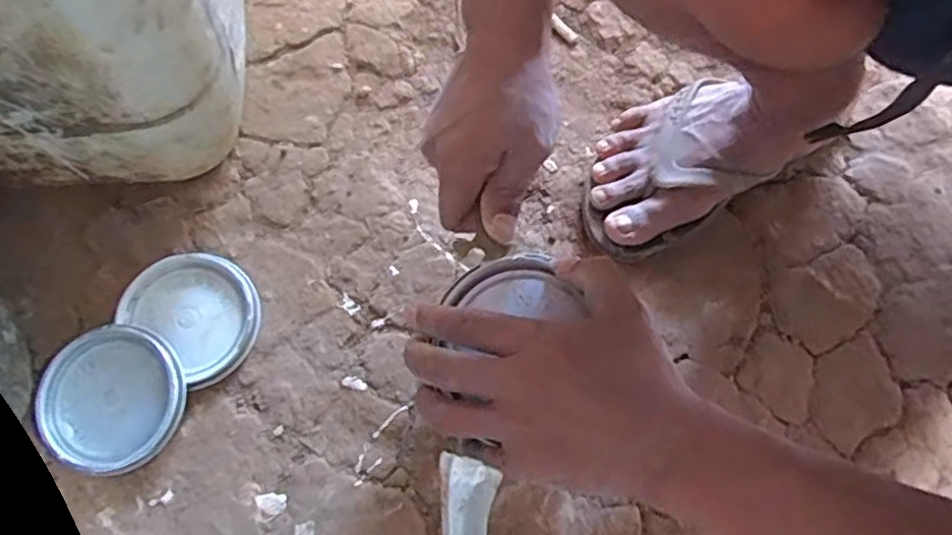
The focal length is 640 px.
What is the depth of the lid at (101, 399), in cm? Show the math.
Edge pixels: (33, 399), (186, 399)
Real size ≈ 10.9 cm
Size in the image = 186 − 33 = 153 px
Distance from the camera = focal length × real size / size in the image = 640 × 10.9 / 153 = 45.6 cm
